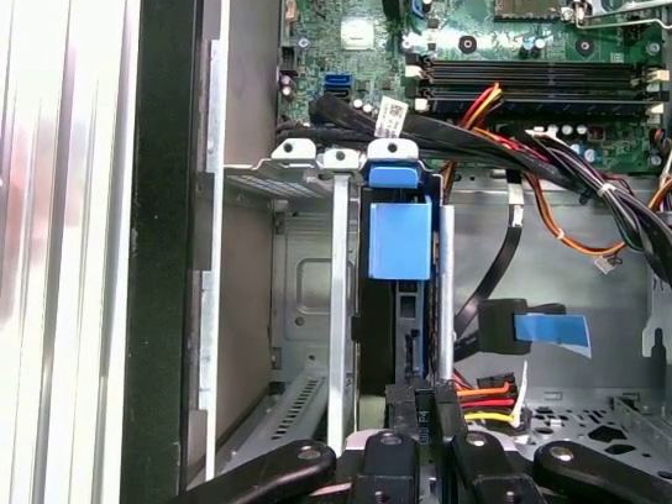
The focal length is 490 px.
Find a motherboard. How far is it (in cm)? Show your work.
Pixel: (421, 10)
Opposite edges: (282, 42), (662, 42)
Apparent size = 662 − 282 = 380 px
Real size ≈ 24.2 cm
Distance from the camera = focal length × real size ÷ apparent size = 490 × 24.2 ÷ 380 = 31.2 cm
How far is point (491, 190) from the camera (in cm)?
32.1
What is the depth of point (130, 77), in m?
0.332
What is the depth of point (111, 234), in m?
0.327
